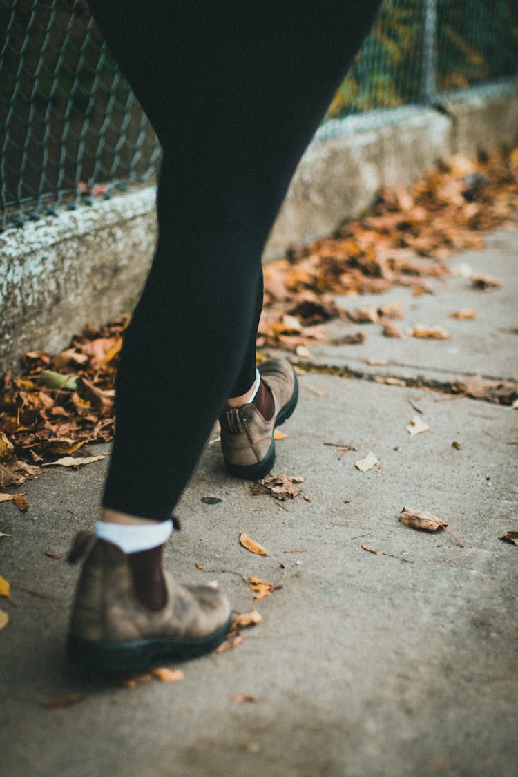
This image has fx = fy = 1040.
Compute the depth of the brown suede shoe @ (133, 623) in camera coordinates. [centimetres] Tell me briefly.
Around 131 cm.

